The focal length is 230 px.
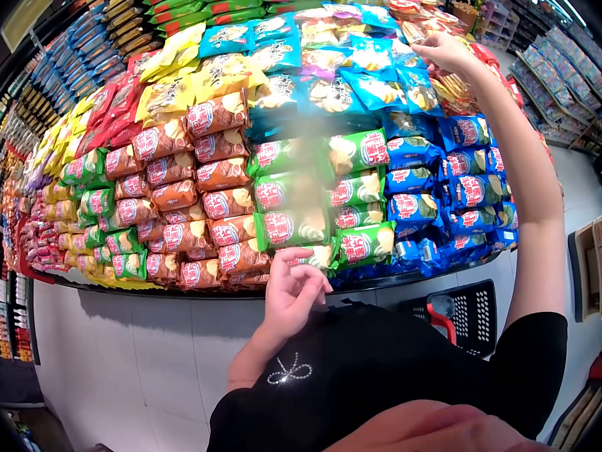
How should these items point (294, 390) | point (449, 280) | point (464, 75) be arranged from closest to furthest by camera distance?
point (464, 75) → point (294, 390) → point (449, 280)

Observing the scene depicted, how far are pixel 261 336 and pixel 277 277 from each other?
0.090 metres

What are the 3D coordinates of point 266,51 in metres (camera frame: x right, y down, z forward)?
(-0.059, -0.294, 0.308)

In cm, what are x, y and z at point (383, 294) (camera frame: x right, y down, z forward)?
(51.1, 42.7, 132.8)

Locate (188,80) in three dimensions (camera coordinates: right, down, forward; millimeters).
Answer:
(-190, -243, 300)

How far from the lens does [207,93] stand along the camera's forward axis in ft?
0.894

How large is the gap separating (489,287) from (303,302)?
1059 mm

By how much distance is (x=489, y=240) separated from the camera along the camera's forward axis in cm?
34.2

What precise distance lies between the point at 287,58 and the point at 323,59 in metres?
0.061

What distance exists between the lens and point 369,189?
323 millimetres

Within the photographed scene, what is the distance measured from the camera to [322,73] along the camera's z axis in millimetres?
288

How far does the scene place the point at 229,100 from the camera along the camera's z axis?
264 mm

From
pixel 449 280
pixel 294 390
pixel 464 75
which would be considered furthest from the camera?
pixel 449 280

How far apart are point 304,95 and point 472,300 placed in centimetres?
126.6

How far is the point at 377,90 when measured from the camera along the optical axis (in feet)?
0.940

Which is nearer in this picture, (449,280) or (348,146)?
(348,146)

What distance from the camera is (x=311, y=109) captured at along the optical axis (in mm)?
295

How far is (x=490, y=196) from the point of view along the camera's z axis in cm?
27.8

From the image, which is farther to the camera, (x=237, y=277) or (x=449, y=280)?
(x=449, y=280)

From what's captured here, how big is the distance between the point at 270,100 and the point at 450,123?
11.42 inches

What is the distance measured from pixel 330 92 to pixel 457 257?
43.9 centimetres

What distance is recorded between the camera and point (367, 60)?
30.2cm

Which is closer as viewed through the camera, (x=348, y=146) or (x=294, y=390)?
(x=348, y=146)
